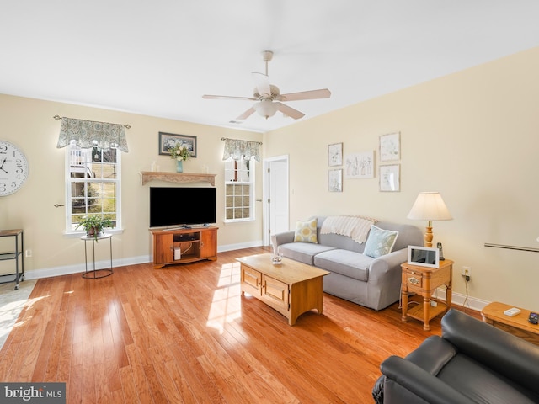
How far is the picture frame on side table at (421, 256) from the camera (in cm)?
280.5
